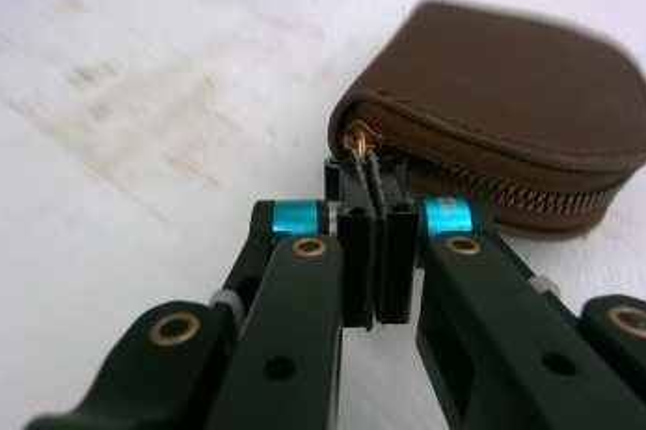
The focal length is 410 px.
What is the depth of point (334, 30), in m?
0.208
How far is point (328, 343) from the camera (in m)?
0.053
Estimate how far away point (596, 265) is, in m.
0.129
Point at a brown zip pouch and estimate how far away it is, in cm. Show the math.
Position in the image: (496, 97)
Edges: (375, 60), (635, 171)
Size in pixels = sqrt((635 - 375)**2 + (171 - 60)**2) = 283 px
Real size ~ 8.5 cm
Distance = focal length * real size / size in pixels = 410 * 8.5 / 283 = 12.3 cm
